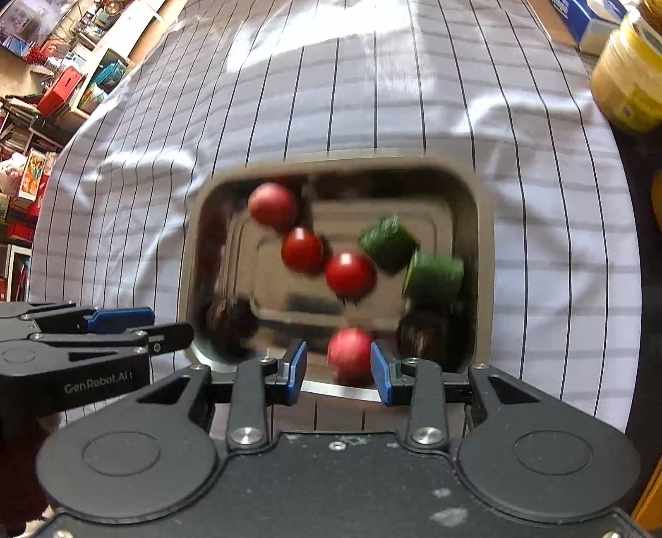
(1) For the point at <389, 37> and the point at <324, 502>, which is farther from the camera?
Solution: The point at <389, 37>
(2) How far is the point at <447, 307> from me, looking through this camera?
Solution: 0.202 m
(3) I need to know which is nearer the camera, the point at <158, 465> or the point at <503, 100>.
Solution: The point at <158, 465>
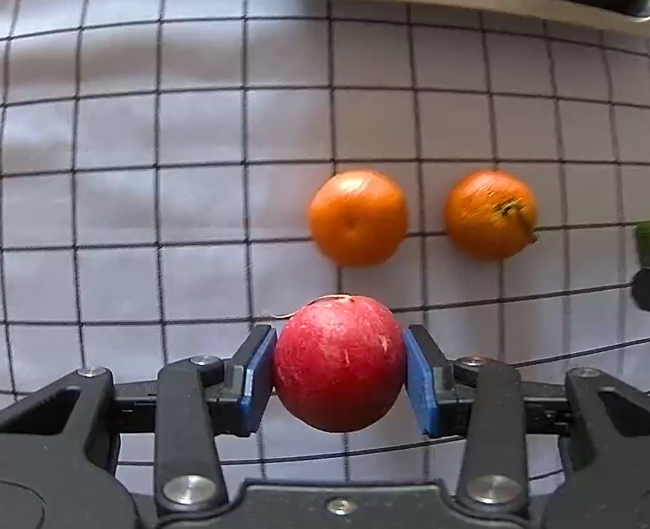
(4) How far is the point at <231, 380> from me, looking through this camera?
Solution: 0.112 m
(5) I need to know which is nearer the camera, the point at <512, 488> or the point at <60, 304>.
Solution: The point at <512, 488>
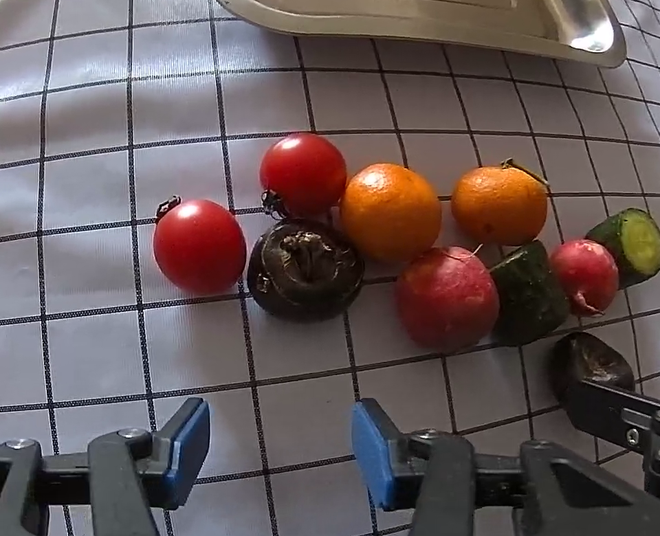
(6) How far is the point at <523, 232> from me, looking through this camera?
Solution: 0.208 m
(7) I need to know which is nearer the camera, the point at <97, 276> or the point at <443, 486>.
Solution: The point at <443, 486>
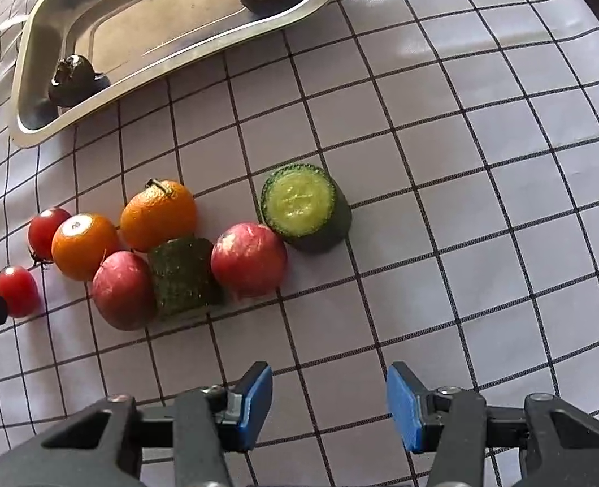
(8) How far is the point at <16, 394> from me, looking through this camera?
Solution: 0.248 m
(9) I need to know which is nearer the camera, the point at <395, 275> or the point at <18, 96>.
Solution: The point at <395, 275>
